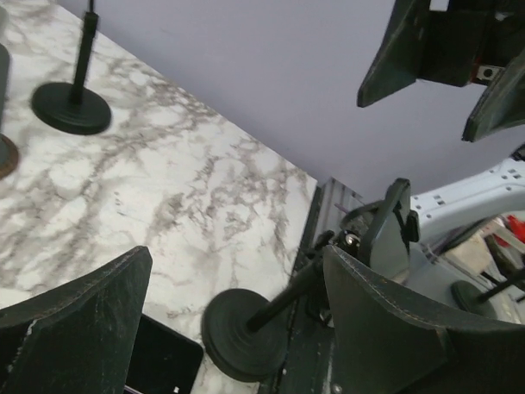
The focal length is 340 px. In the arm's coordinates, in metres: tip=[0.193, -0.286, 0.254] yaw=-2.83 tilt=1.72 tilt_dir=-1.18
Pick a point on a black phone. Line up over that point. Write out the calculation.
Black phone: at (165, 359)
Going straight down, the gripper lands: below the image
Error right in the image ≈ 0.031 m
Error up in the image ≈ 0.057 m
Image right, in the arm's axes = (cos(yaw), sin(yaw)) = (cos(-2.83), sin(-2.83)) = (-0.952, -0.307)
Image up, in the arm's axes = (-sin(yaw), cos(yaw)) = (0.307, -0.952)
Move = error right × image right + error up × image up = 0.031 × (-0.952, -0.307) + 0.057 × (0.307, -0.952) = (-0.012, -0.064) m
Target = tip + move = (0.193, -0.286) + (-0.012, -0.064) = (0.181, -0.350) m
Length of the move = √((-0.012)² + (-0.064)²) = 0.065 m
Lined up before moving (within 0.02 m)? 0.065 ≥ 0.02, so no
